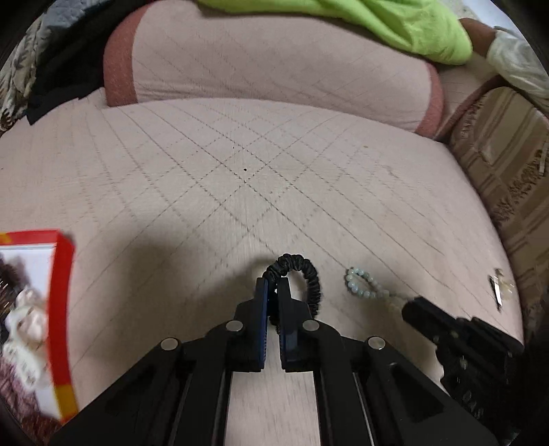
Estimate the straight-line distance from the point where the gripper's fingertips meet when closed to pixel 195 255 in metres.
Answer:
0.068

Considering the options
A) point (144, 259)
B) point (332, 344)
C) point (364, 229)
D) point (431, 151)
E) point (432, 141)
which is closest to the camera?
point (332, 344)

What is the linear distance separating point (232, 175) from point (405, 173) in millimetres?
258

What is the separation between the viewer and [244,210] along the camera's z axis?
185mm

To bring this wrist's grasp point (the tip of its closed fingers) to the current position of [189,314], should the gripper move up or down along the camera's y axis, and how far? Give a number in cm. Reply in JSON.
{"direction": "down", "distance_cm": 2.6}

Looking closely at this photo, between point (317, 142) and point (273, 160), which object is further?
point (317, 142)

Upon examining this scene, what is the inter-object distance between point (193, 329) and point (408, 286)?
201 mm

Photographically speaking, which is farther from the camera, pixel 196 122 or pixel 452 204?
pixel 452 204

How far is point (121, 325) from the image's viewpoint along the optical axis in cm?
11.6

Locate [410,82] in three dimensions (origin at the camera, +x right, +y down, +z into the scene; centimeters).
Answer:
(30.2, -32.4, 30.4)

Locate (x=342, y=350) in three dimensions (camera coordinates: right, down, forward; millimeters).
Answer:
(24, 42, 63)

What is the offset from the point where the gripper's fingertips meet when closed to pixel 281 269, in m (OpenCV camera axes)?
(0.006, -0.010, 0.001)

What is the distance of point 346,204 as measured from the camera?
21.3 cm

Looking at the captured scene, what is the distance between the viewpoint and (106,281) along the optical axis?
0.128 meters

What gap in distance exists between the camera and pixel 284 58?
272mm

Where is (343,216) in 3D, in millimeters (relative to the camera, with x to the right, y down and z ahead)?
(70, -13, 204)

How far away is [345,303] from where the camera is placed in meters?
0.161

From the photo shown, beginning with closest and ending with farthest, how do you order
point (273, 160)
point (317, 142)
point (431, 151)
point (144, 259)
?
point (144, 259), point (273, 160), point (317, 142), point (431, 151)

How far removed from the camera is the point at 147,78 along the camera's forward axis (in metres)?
0.250

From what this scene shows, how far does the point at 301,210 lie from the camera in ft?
0.647

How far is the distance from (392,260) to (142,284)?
8.99 inches

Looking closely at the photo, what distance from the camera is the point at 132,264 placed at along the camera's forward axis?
0.141m

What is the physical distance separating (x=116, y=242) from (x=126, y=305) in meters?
0.056

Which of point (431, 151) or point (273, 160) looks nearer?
point (273, 160)

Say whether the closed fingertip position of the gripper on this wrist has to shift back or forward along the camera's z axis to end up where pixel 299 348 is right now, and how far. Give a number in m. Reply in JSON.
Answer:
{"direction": "back", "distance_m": 0.059}

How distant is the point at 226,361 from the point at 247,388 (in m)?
0.081

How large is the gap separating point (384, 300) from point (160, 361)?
0.597 feet
